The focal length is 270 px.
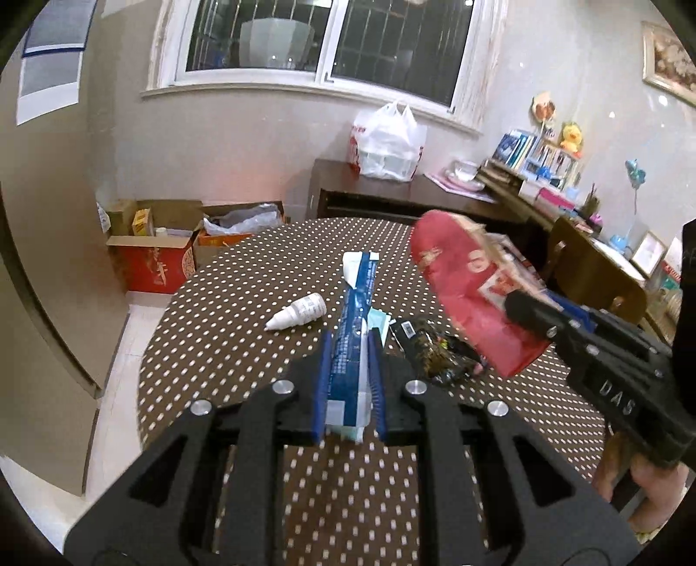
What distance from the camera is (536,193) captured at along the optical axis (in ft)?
3.199

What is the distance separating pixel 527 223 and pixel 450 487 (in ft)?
3.989

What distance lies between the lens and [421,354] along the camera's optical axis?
232 mm

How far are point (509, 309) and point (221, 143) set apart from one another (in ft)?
3.802

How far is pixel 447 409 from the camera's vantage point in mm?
67

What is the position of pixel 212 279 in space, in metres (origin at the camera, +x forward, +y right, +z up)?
(0.277, -0.156, -0.010)

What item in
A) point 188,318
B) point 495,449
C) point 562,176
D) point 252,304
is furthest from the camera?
point 562,176

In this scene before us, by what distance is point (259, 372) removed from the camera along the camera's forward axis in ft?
0.656

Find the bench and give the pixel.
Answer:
[244,305]

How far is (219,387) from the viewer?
17.9 cm

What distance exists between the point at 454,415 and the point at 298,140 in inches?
44.66

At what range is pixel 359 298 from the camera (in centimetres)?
13.4

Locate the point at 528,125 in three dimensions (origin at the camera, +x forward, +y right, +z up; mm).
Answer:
(1079, 994, 808)

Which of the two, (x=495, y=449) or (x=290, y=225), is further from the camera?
(x=290, y=225)

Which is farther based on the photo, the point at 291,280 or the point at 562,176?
the point at 562,176

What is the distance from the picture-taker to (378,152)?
903mm

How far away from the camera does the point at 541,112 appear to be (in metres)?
1.017

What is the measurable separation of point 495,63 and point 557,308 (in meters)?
1.395
